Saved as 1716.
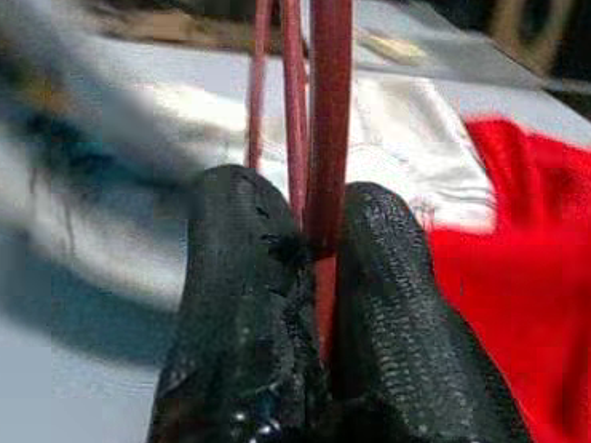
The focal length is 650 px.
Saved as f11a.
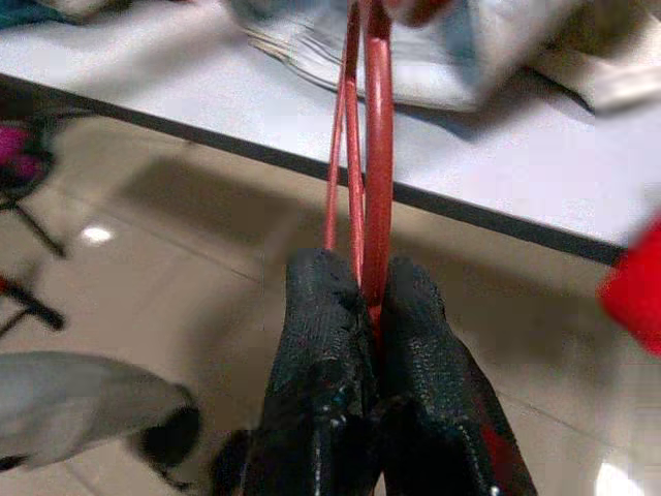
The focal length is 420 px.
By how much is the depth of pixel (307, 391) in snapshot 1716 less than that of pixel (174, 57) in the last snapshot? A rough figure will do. 13 inches
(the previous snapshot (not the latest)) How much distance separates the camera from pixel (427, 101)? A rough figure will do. ~17 inches
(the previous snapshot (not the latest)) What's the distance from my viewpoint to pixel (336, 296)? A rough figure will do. ~3 inches
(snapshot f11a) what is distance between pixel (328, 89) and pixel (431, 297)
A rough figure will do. ~11 inches
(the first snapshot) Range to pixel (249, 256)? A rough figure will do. ~3 inches
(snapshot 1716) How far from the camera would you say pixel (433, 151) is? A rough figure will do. ~16 inches
